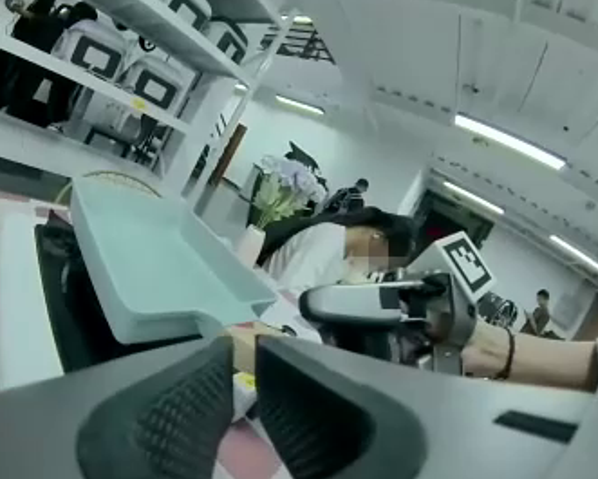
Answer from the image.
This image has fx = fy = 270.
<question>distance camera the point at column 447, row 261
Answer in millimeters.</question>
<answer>Roughly 227 mm from the viewpoint.</answer>
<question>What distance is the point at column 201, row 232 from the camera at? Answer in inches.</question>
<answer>It's roughly 13 in from the lens.</answer>
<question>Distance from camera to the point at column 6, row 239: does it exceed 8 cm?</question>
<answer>yes</answer>
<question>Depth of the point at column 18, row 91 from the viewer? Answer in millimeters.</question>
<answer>963 mm or so.</answer>
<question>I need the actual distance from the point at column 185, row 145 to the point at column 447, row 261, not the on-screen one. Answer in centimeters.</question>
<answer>About 196 cm.</answer>
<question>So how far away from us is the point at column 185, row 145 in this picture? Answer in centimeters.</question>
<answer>Approximately 179 cm.</answer>
